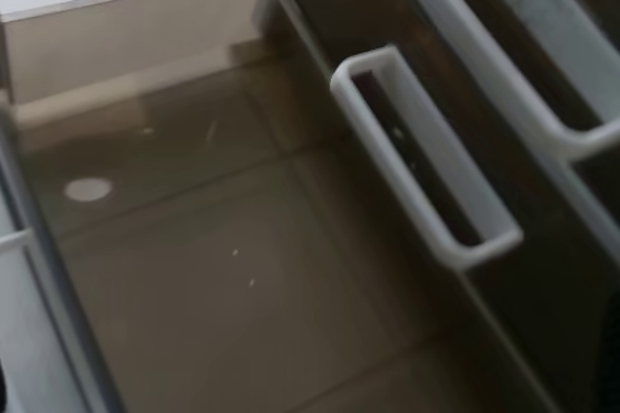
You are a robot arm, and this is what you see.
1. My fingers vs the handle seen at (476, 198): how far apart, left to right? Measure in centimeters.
Right 8.2 cm
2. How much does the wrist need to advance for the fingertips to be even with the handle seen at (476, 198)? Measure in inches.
7.3 in
